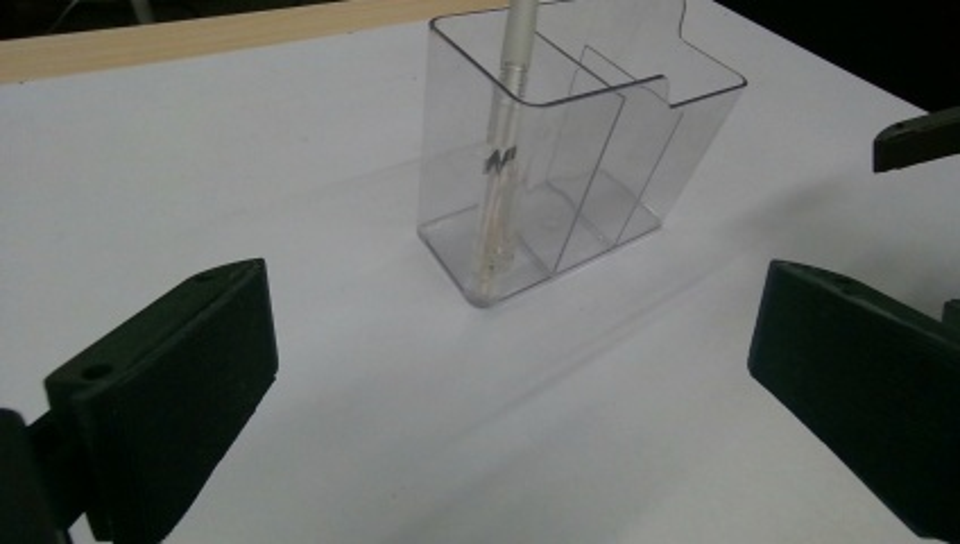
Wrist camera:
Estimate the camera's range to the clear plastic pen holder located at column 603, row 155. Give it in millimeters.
180

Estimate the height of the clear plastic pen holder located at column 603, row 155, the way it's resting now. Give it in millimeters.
101

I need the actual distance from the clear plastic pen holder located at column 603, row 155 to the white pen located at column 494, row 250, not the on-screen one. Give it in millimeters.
55

